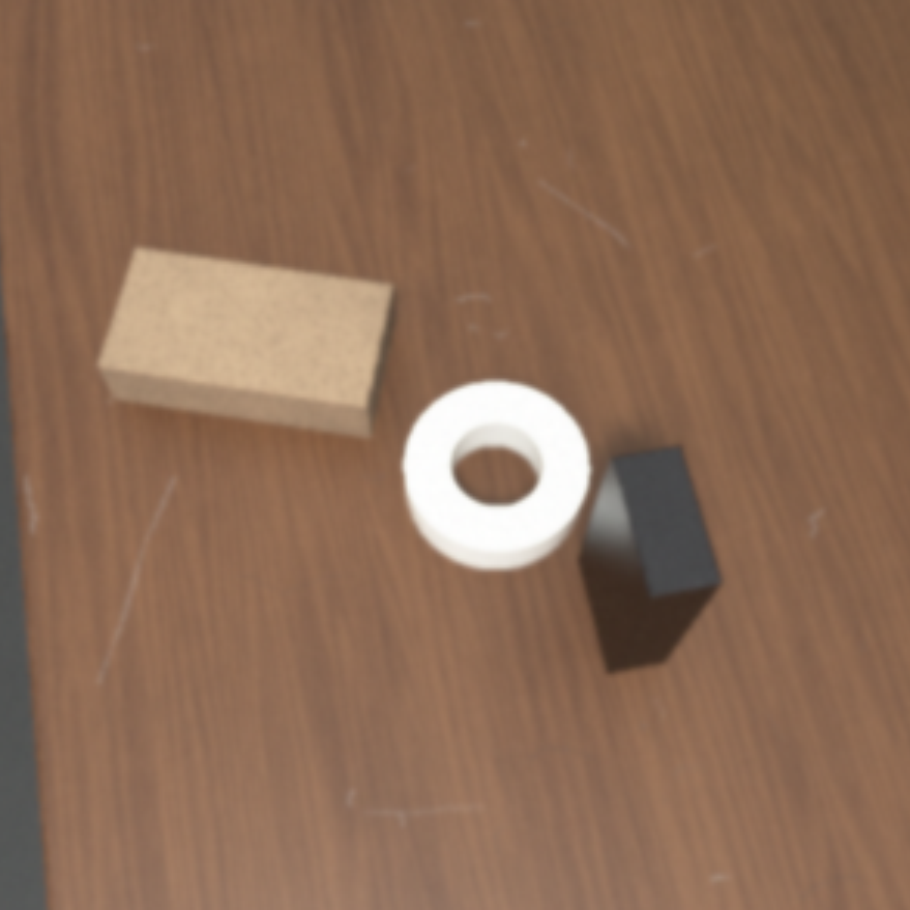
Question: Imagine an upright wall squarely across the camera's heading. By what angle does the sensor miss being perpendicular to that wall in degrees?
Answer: 25°.

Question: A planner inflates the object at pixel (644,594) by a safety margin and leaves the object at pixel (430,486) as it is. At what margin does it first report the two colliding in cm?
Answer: 0.8 centimeters.

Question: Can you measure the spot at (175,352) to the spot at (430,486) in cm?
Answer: 9.9 centimeters.

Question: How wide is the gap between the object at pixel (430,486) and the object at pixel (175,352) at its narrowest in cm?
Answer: 1.7 centimeters.

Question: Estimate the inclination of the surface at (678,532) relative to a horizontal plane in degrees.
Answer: 0°.

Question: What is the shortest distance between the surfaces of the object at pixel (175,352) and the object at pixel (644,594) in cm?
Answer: 8.4 centimeters.

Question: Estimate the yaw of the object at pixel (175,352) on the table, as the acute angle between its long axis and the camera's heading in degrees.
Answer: 82°.

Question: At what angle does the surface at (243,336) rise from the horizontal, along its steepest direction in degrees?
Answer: 0°.

